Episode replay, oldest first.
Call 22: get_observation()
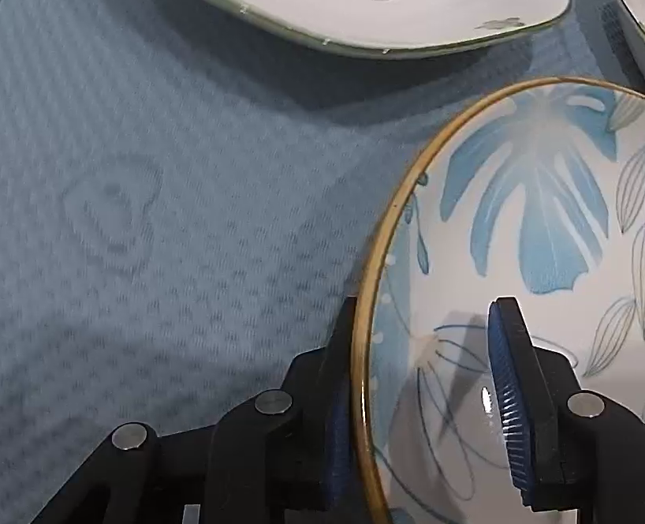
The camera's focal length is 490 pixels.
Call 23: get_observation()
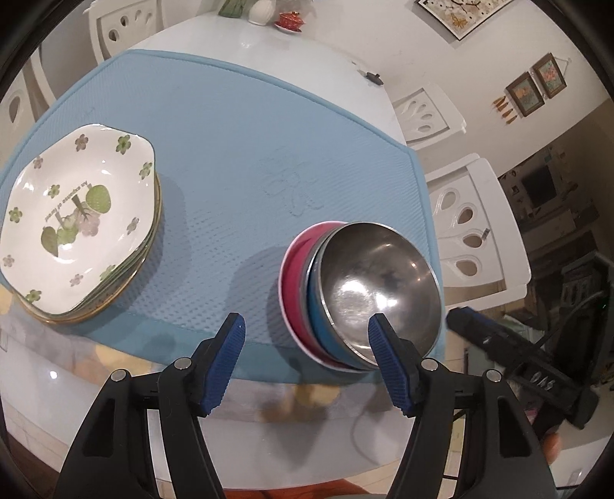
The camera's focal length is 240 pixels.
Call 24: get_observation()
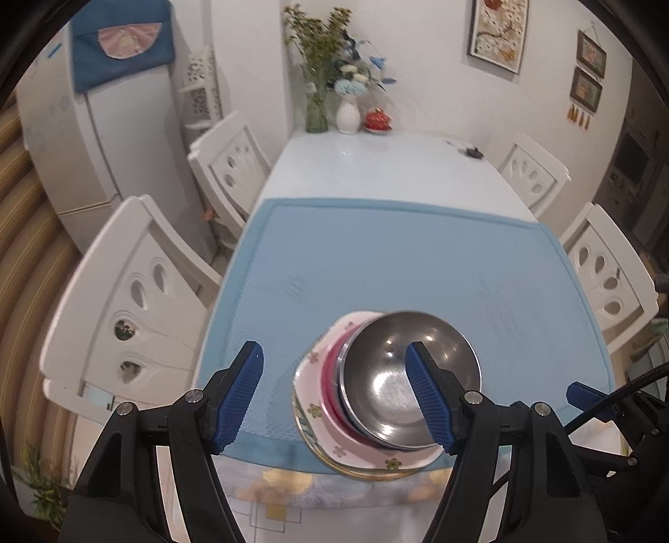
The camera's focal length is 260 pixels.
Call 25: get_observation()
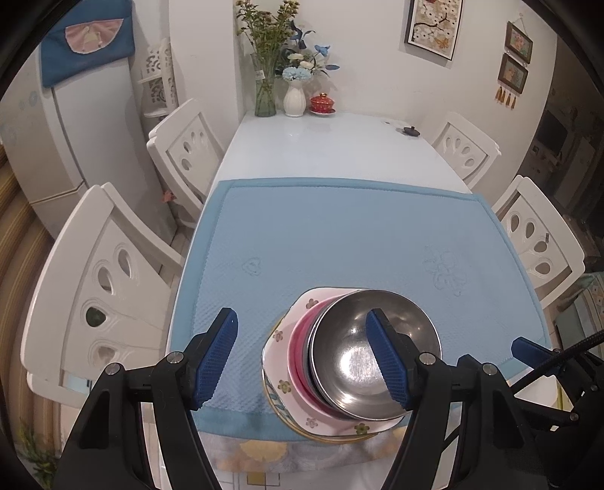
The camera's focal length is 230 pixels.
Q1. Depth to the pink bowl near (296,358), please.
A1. 19.0 centimeters

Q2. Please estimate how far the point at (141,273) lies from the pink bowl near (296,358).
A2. 35.4 centimeters

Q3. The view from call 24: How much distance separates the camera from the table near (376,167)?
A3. 67.4 centimeters

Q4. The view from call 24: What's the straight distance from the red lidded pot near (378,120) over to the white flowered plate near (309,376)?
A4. 93.4 centimeters

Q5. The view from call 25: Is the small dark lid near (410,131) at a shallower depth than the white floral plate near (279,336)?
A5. no

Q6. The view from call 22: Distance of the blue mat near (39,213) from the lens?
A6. 12.3 centimeters

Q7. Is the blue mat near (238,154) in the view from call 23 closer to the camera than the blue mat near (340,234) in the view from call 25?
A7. yes

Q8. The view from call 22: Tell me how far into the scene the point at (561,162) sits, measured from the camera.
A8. 14.5 centimeters

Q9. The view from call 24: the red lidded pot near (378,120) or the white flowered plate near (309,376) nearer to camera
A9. the white flowered plate

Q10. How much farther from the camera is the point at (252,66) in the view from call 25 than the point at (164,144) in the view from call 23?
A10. 46.1 centimeters

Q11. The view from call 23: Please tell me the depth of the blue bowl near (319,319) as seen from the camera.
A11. 14.7 centimeters

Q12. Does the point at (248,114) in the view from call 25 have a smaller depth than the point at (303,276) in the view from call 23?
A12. no

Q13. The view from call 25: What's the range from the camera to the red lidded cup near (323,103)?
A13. 81.0 centimeters

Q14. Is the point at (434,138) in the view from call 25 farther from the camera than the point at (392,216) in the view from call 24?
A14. yes

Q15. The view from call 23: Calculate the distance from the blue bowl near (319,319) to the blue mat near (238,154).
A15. 23.3 centimeters

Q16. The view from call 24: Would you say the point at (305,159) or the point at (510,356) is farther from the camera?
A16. the point at (305,159)

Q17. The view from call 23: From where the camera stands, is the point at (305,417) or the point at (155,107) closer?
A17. the point at (305,417)

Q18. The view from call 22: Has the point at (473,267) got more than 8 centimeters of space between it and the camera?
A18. yes

